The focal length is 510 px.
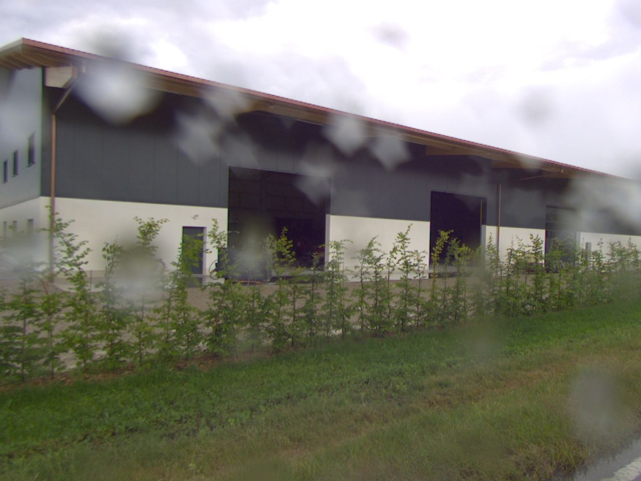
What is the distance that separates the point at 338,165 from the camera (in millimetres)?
28570

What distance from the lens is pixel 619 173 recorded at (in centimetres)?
3738

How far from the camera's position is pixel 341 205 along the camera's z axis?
2869 cm

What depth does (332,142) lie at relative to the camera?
28329 millimetres

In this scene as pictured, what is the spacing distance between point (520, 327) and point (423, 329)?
8.01 feet

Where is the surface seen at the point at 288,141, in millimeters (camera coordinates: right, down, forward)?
(-1572, -4869, 26723)

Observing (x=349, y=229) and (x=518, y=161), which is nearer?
(x=349, y=229)

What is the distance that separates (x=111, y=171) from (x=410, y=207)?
17196 mm

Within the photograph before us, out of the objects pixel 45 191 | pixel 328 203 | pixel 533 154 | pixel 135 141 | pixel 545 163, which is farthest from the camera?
pixel 545 163

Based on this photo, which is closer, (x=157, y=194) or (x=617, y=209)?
(x=157, y=194)

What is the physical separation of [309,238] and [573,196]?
76.6ft

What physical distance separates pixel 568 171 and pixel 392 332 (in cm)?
3540

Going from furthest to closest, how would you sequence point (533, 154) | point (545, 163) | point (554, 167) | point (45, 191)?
point (554, 167) > point (545, 163) > point (533, 154) > point (45, 191)

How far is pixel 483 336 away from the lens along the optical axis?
942cm

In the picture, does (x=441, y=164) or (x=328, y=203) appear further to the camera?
(x=441, y=164)

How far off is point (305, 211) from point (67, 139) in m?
33.3

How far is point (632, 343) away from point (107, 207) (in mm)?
19823

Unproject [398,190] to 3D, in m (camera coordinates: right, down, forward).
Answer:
(4.81, -2.93, 31.12)

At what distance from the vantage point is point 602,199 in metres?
46.1

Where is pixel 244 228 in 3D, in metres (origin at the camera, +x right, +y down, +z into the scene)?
(-7.08, -1.11, 49.27)

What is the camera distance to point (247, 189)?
1957 inches

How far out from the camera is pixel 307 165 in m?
27.4

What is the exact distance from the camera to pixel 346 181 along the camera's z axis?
28918mm
